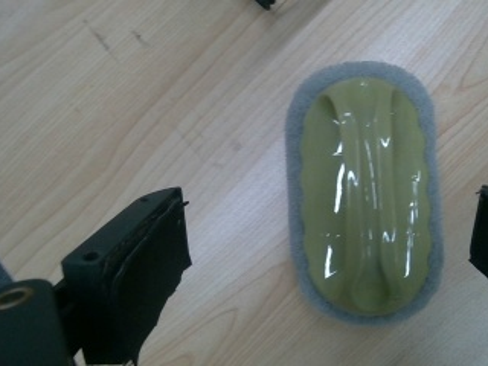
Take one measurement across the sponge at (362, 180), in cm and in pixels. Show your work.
Real size: about 14.9 cm
Edges: (357, 63), (370, 324)
Size in pixels = sqrt((370 - 357)^2 + (324 - 63)^2) = 261 px
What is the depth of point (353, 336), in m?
0.18
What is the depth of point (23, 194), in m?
0.22
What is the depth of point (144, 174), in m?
0.21
